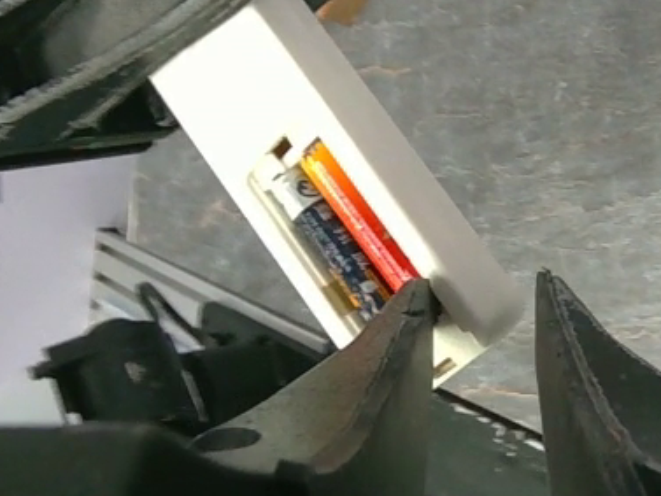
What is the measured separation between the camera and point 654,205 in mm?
331

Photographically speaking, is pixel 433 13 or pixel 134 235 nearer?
pixel 433 13

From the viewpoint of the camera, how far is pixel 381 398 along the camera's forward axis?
0.088 meters

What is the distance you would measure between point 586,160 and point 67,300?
1.929 feet

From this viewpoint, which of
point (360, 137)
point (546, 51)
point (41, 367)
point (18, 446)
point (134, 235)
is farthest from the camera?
point (134, 235)

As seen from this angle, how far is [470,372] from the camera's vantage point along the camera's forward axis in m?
0.427

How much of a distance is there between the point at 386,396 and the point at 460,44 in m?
0.366

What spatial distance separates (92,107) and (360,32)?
1.090 feet

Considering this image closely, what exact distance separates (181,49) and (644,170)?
9.49 inches

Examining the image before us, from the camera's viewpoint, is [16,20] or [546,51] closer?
[16,20]

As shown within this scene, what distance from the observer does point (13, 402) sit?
468mm

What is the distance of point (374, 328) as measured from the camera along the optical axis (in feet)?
0.376

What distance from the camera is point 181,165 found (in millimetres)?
675

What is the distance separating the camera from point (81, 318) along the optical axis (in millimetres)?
817

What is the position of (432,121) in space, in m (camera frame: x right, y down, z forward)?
(0.061, -0.074, 0.442)

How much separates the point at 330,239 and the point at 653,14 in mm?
246

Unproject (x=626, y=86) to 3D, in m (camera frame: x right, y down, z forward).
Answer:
(0.141, -0.077, 0.340)

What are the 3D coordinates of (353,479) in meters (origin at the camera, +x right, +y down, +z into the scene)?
(0.002, 0.020, 0.067)

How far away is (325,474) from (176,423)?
0.429 metres

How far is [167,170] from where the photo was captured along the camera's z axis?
69.3 centimetres

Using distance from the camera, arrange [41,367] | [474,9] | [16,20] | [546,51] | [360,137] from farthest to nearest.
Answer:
[41,367], [474,9], [546,51], [16,20], [360,137]

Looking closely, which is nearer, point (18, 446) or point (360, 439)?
point (18, 446)

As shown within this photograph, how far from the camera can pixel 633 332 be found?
1.126 feet
